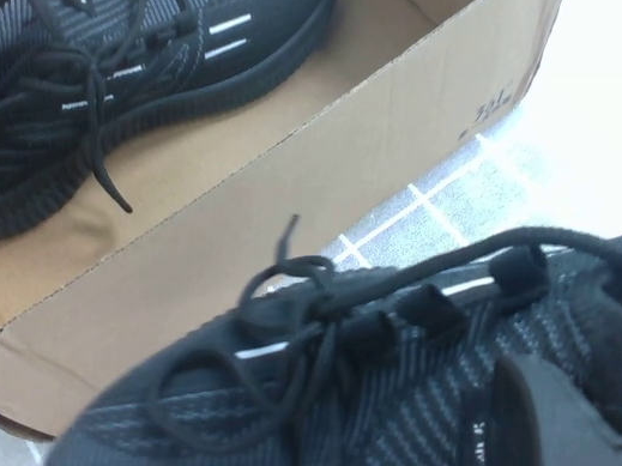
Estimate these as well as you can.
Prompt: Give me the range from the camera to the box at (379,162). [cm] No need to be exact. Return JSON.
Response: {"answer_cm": 35}

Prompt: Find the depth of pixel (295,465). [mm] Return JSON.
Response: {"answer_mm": 151}

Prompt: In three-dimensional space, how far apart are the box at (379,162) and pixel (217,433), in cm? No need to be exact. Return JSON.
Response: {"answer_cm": 22}

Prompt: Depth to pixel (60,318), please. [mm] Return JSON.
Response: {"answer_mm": 270}

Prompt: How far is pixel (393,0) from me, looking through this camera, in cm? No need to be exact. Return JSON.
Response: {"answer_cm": 45}

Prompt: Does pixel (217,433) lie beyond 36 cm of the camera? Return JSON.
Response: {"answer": false}

